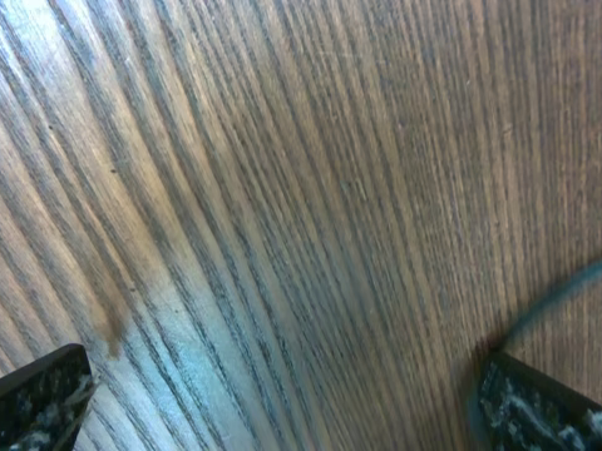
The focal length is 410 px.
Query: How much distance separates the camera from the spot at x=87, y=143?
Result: 7.9 centimeters.
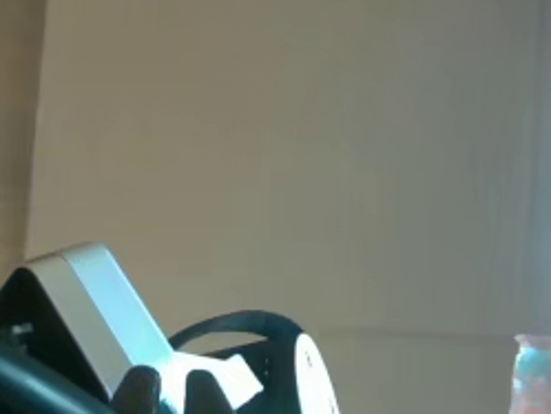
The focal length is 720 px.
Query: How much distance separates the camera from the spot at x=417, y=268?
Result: 95.0 centimeters.
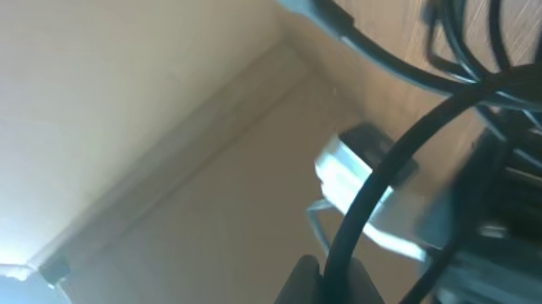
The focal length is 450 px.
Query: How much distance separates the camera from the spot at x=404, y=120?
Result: 73.4 centimeters.
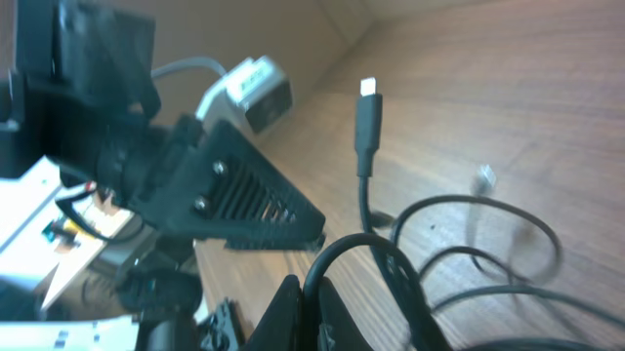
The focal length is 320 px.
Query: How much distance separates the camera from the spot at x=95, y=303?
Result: 223.3 centimeters.
